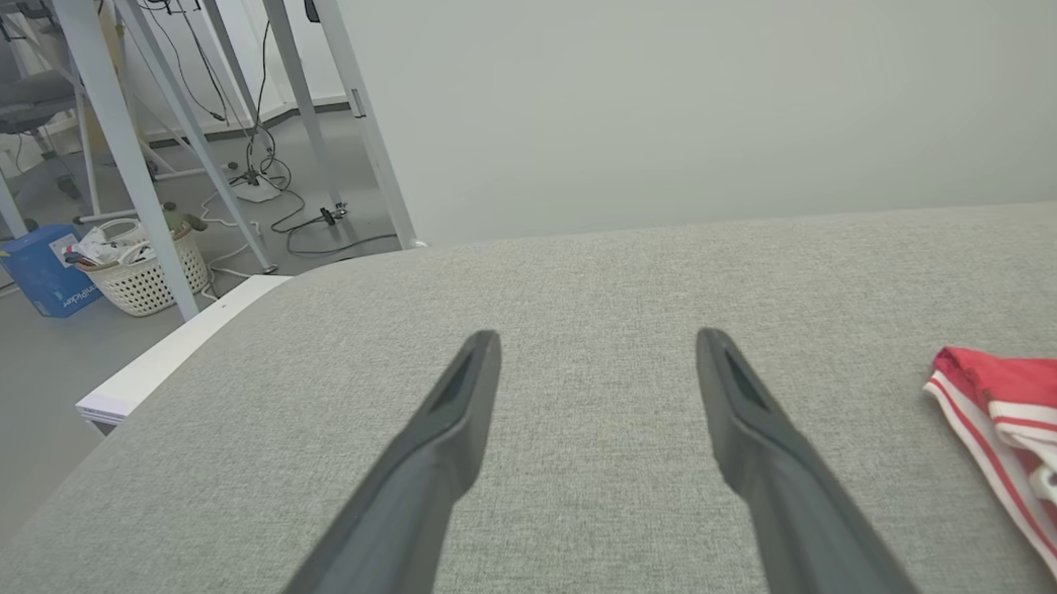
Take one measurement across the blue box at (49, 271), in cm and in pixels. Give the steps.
Physical size ≈ 22.2 cm
Edge pixels: (30, 233), (71, 313)
Size in the image = sqrt((71 - 30)^2 + (313 - 233)^2) = 90 px
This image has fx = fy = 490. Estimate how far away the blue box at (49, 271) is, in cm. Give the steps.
Distance from the camera = focal length * physical size / size in the image = 490 * 22.2 / 90 = 120.9 cm
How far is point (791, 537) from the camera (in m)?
0.066
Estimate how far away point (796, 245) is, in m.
0.362
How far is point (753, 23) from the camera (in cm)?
51.3
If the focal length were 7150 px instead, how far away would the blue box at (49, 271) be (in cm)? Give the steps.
Distance from the camera = focal length * physical size / size in the image = 7150 * 22.2 / 90 = 1763.7 cm
